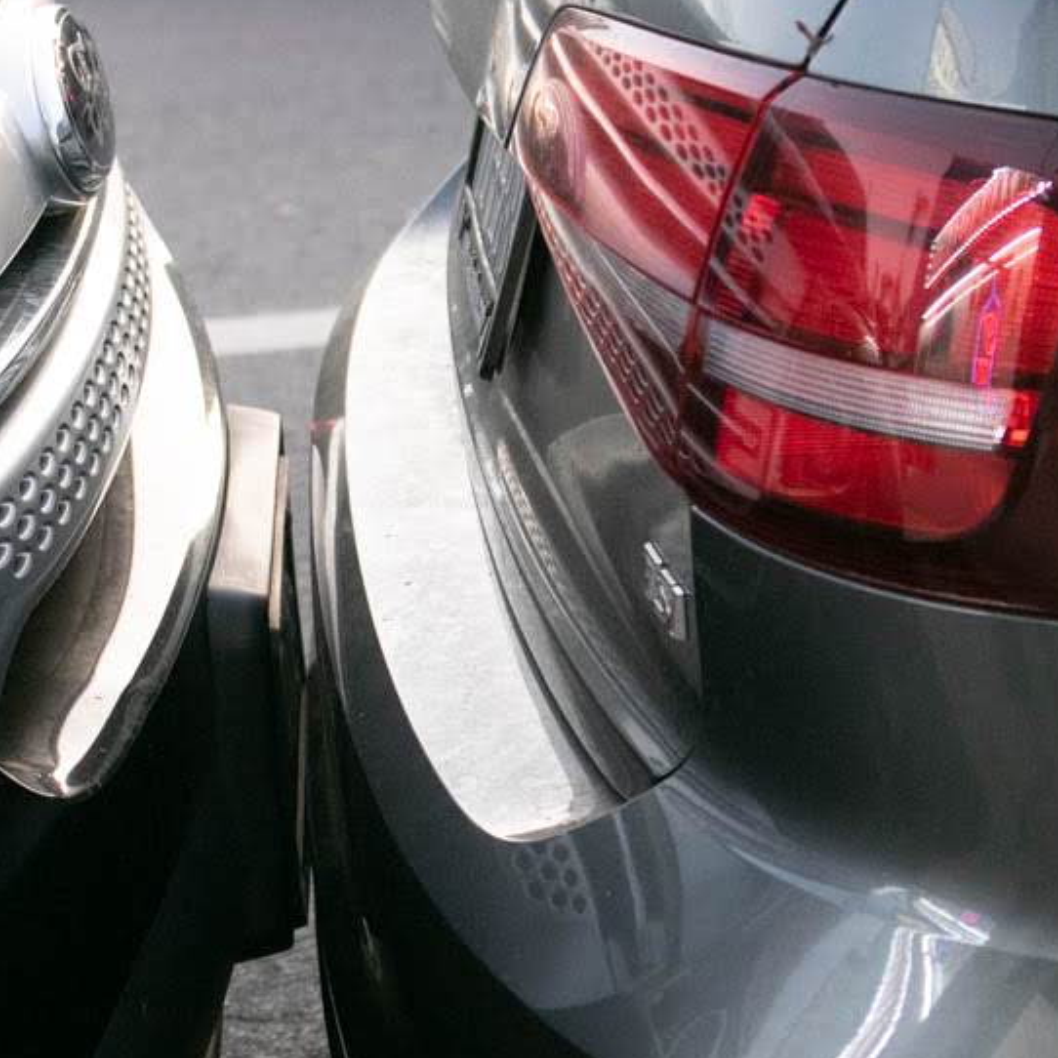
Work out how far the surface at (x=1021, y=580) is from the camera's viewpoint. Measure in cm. 106.3
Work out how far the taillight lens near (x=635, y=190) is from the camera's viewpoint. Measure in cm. 115.1
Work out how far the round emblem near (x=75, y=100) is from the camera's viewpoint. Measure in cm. 140.4
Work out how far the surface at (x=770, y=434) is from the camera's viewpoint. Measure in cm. 110.2
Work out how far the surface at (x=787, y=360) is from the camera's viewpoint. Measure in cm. 109.3
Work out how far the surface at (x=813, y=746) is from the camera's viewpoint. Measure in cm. 110.5
